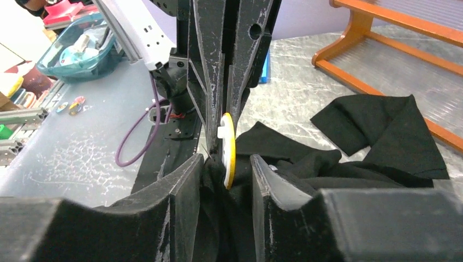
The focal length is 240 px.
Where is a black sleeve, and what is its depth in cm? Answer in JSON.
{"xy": [382, 125], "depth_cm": 43.1}
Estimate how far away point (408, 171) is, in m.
0.362
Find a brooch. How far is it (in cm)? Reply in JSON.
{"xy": [229, 150], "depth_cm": 12.3}
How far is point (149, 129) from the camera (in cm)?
57.7
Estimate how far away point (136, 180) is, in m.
0.488
